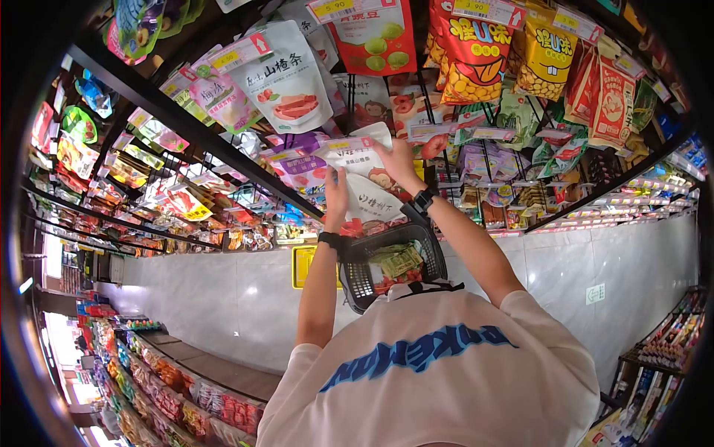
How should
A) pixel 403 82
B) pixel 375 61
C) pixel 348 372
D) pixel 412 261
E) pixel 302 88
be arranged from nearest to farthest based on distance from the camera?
pixel 348 372
pixel 302 88
pixel 375 61
pixel 403 82
pixel 412 261

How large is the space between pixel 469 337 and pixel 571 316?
178.3 cm

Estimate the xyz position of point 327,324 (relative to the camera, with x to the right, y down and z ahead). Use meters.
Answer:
(-0.080, 0.185, 0.436)

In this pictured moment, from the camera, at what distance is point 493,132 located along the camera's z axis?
41.0 centimetres

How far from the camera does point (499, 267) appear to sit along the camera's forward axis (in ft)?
1.18

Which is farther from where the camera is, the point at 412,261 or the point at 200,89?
the point at 412,261

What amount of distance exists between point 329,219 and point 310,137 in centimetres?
21.3

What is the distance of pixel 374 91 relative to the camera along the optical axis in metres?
0.59

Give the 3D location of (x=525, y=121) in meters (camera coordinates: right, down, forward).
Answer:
(0.461, -0.326, 0.487)

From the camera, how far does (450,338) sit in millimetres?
263

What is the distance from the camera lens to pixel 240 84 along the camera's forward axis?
294 mm

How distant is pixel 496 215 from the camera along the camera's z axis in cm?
132.9

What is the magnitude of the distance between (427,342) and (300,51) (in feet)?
1.56

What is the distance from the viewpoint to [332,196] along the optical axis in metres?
0.55

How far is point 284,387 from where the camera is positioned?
0.853 feet

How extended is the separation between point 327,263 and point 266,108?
1.135 ft

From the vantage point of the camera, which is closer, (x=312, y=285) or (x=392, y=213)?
(x=312, y=285)

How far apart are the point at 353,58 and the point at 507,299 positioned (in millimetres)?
548

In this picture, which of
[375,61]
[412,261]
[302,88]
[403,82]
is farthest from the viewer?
[412,261]

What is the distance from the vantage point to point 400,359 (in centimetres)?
25.9

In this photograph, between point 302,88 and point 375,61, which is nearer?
point 302,88

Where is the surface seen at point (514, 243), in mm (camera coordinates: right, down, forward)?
(1130, 74, 1479)

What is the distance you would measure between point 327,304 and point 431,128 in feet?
1.39
